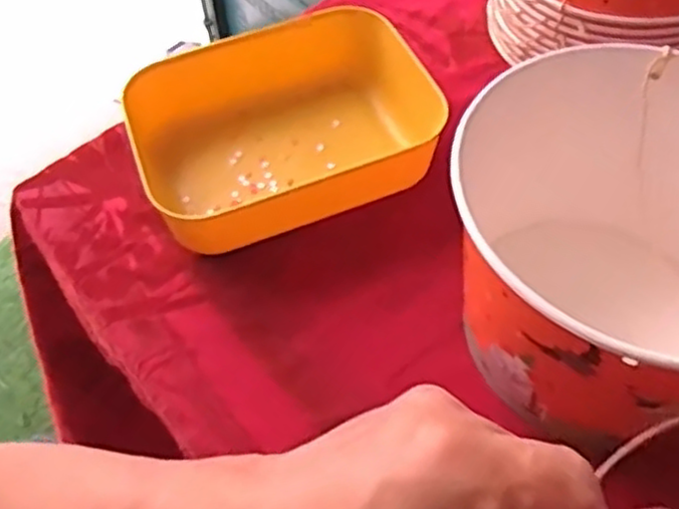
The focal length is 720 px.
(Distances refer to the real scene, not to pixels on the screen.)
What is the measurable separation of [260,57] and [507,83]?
0.195 meters

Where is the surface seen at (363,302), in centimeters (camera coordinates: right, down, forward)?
(1.2, 2.5, 43.8)

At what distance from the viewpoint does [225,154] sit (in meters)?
0.495

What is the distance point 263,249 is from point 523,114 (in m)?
0.178

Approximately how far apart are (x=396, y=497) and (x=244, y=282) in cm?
24.1

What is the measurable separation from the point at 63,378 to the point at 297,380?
299mm

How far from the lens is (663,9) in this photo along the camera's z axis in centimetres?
44.5

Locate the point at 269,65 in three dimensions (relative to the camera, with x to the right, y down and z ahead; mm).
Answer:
(-50, -135, 496)

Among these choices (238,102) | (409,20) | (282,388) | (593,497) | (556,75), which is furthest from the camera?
(409,20)

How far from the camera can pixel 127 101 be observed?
1.522 feet

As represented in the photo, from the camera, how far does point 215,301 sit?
1.445 ft

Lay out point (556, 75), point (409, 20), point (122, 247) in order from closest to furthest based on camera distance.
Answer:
1. point (556, 75)
2. point (122, 247)
3. point (409, 20)

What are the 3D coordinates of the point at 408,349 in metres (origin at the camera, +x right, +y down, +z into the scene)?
(0.037, 0.050, 0.428)

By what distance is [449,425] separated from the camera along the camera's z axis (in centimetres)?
22.9

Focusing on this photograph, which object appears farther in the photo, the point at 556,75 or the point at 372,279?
the point at 372,279

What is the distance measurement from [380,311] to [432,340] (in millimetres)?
33

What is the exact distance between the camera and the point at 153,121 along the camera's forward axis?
484mm

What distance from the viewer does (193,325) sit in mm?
432

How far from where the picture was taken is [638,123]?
359 millimetres

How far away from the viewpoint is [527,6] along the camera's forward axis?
1.598ft

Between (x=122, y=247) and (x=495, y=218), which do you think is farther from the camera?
(x=122, y=247)

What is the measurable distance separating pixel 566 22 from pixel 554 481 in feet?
1.095

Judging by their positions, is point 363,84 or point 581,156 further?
point 363,84
